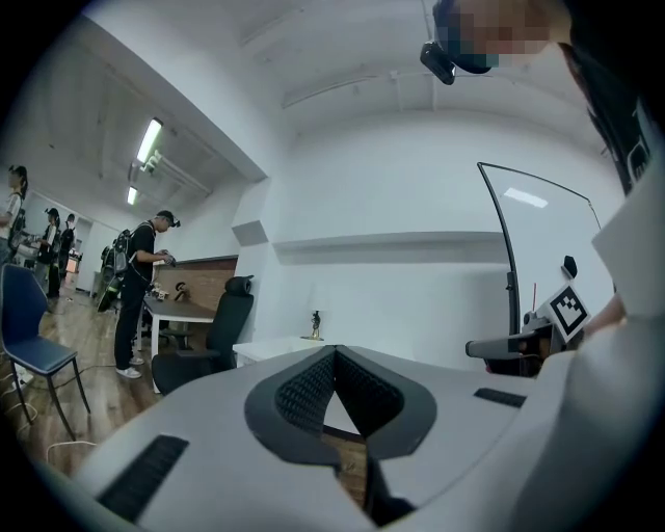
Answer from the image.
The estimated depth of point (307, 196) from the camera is 1.312 m.
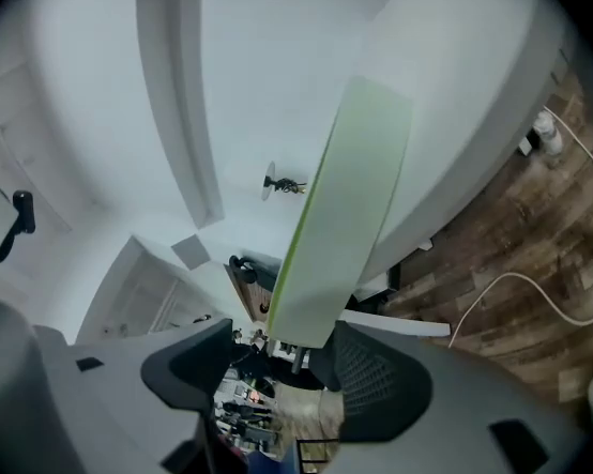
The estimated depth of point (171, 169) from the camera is 0.697 m.
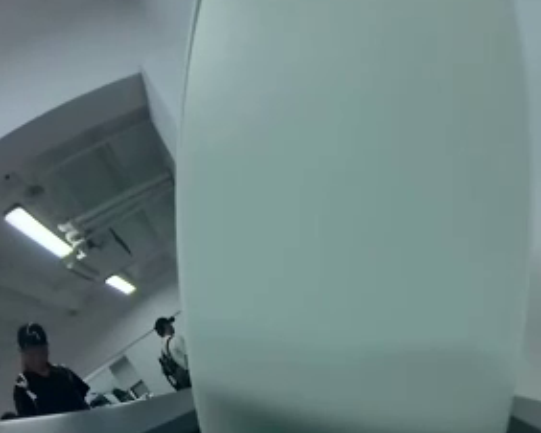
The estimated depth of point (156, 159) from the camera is 3.408 m.
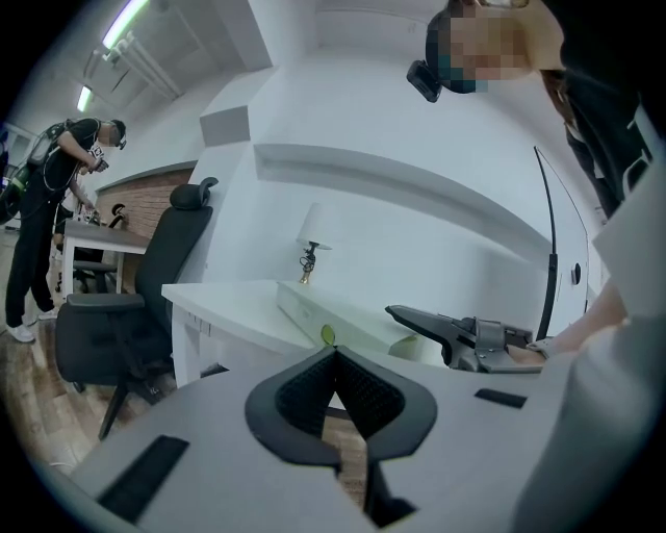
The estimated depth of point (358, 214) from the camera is 0.811 m.
